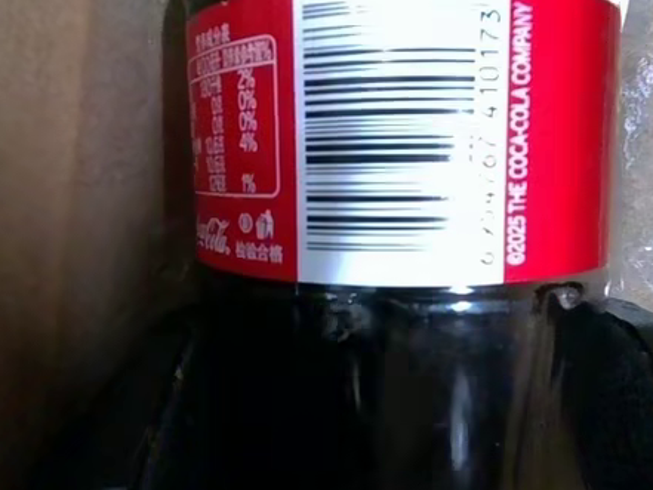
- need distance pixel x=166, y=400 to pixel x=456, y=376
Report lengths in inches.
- The distance is about 1.3in.
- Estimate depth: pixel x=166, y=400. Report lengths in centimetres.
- Roughly 6.8cm.
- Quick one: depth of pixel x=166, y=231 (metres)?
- I'd estimate 0.097m.
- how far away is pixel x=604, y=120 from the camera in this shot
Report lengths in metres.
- The depth is 0.073m.
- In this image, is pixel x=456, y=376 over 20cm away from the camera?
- No.
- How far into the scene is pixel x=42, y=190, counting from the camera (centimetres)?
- Roughly 8.1cm from the viewpoint.
